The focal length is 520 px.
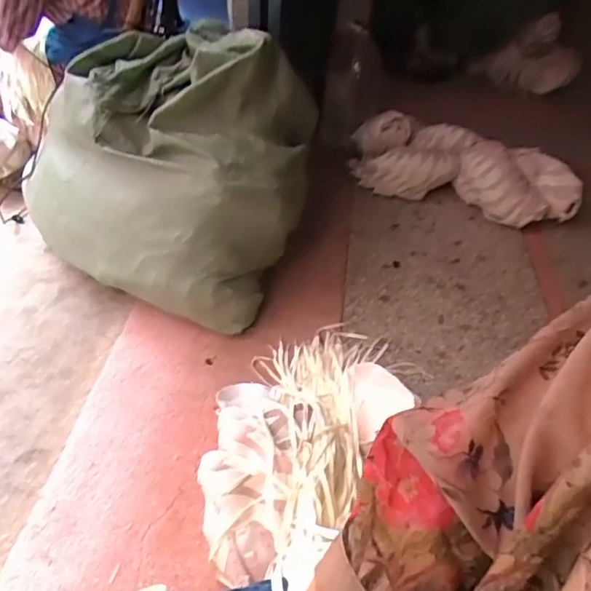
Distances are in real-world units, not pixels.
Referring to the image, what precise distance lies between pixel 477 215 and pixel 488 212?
0.118 feet

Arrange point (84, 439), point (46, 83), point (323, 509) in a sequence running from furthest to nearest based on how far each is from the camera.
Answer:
point (46, 83), point (84, 439), point (323, 509)

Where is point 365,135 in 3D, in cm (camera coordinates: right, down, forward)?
(24.3, -55.9, 182.6)

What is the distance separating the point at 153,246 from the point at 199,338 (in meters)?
0.245

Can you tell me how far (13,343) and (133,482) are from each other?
20.18 inches

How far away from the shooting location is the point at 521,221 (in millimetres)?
1653

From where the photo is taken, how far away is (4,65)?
5.101ft

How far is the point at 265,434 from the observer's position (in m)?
0.854

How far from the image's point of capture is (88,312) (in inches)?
51.82

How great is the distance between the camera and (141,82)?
118.8cm

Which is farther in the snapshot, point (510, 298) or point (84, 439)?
point (510, 298)

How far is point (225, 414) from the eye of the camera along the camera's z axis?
89.7 centimetres

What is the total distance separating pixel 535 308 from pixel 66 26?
1.547 m

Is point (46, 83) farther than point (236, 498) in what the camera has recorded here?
Yes

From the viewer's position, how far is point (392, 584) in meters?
0.272

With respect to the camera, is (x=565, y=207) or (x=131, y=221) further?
(x=565, y=207)

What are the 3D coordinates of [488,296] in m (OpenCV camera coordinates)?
(0.532, 0.003, 1.441)

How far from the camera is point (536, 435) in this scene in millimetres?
241

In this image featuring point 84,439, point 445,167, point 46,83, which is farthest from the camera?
point 445,167

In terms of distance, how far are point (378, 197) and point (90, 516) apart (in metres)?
1.271

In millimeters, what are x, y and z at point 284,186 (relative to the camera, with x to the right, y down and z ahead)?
(-25, -245, 1175)

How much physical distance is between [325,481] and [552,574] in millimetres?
575

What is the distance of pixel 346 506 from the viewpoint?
813 mm
